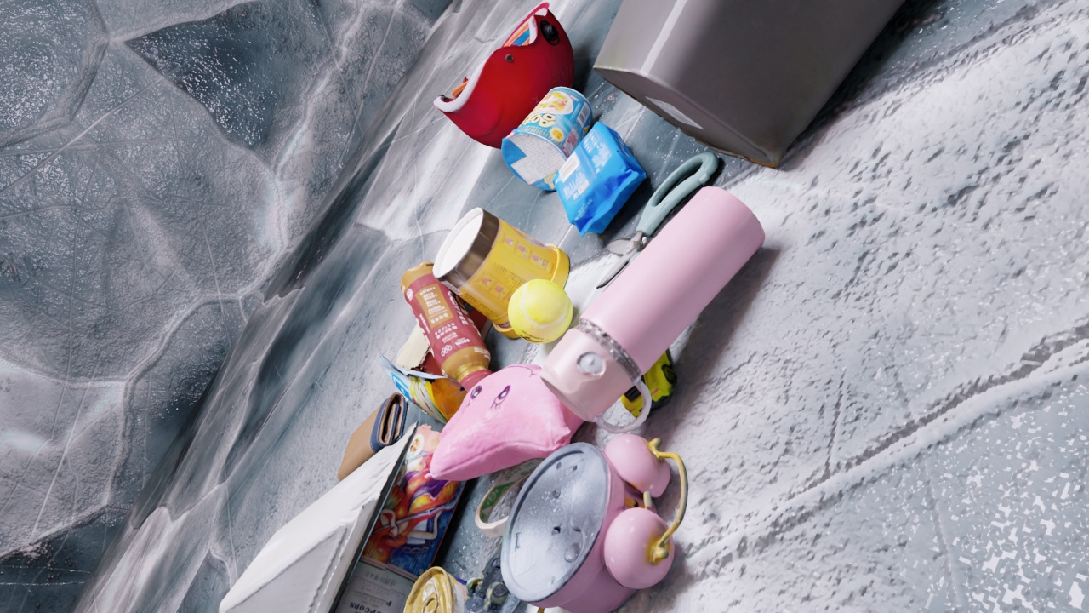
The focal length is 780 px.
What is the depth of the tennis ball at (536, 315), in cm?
79.2
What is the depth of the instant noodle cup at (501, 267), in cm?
87.8
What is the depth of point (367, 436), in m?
1.020
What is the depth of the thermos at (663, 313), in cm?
59.2
